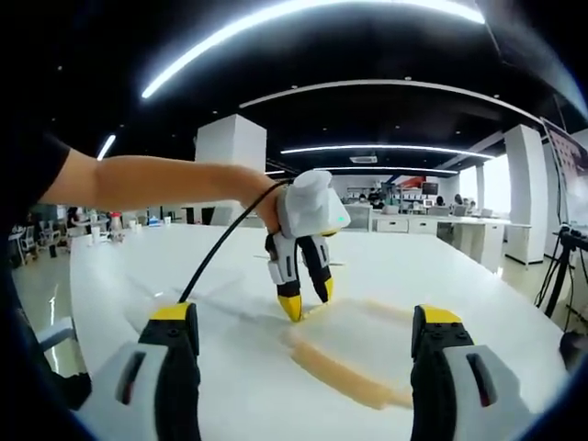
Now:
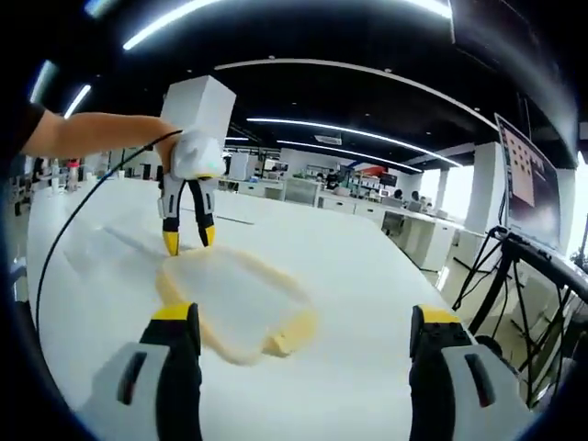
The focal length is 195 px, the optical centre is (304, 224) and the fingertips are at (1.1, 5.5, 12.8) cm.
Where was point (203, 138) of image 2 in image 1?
[325, 191]
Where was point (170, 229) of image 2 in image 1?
[291, 293]
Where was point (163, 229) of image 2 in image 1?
[280, 294]
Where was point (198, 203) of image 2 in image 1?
[313, 257]
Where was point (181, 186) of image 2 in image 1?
[294, 243]
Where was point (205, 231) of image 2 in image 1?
[324, 286]
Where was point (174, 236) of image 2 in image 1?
[296, 300]
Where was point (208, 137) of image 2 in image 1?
[327, 189]
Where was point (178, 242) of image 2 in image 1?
[301, 305]
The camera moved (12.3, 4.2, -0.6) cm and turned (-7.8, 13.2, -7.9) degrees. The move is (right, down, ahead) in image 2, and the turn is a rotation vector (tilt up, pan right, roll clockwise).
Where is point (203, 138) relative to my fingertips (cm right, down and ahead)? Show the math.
Match in image 1: (325, 191)
Lens distortion: too large to triangulate
Depth by eye: about 21.6 cm
Right of the camera: about -13.5 cm
Down from the camera: about -11.5 cm
From the fingertips = (right, down, depth) - fingertips = (-13.5, -11.5, 21.6) - (1.1, 5.5, 12.8) = (-14.6, -17.0, 8.8) cm
Between the fingers? no
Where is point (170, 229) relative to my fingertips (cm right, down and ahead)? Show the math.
Match in image 1: (291, 293)
Lens distortion: too large to triangulate
Depth by eye: about 24.4 cm
Right of the camera: about -20.3 cm
Down from the camera: about 0.7 cm
From the fingertips = (right, down, depth) - fingertips = (-20.3, 0.7, 24.4) - (1.1, 5.5, 12.8) = (-21.4, -4.8, 11.6) cm
Between the fingers? no
